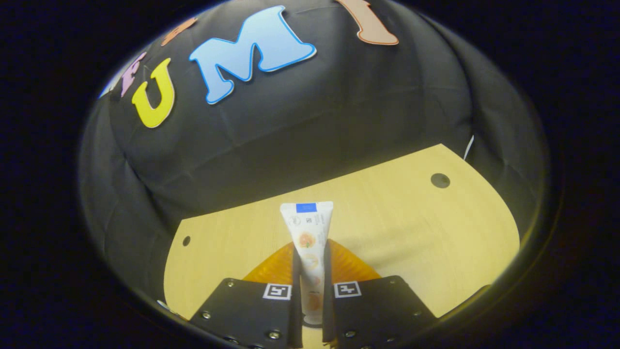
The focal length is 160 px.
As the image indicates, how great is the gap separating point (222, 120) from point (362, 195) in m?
0.484

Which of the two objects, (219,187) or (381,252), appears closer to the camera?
(381,252)

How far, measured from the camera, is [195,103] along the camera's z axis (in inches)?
14.38

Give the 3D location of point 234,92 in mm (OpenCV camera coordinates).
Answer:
(-224, -283, 349)

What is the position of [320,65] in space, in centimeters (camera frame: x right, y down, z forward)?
(2.6, -33.7, 30.8)

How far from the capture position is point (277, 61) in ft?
0.983

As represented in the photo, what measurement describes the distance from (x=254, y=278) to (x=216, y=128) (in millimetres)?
505

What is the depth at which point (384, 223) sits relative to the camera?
0.972ft

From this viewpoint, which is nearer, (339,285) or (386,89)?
(339,285)

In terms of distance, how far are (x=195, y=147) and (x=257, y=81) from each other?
0.359 m

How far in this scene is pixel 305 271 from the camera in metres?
0.118

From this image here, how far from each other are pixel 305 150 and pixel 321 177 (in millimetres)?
122

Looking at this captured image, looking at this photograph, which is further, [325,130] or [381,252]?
[325,130]

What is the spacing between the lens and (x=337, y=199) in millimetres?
404

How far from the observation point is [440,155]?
377 mm

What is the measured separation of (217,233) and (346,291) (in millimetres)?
518

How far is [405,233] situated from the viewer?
25.6 cm

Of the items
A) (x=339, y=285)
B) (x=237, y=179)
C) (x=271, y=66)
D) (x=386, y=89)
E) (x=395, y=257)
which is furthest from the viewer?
(x=237, y=179)

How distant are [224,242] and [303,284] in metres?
0.395

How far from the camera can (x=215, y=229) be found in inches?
17.76

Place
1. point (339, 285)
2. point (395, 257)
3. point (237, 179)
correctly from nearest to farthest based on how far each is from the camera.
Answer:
point (339, 285), point (395, 257), point (237, 179)

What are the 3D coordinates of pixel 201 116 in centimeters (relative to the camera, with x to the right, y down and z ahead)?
(-37.4, -24.0, 39.5)

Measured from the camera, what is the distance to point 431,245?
0.677 feet
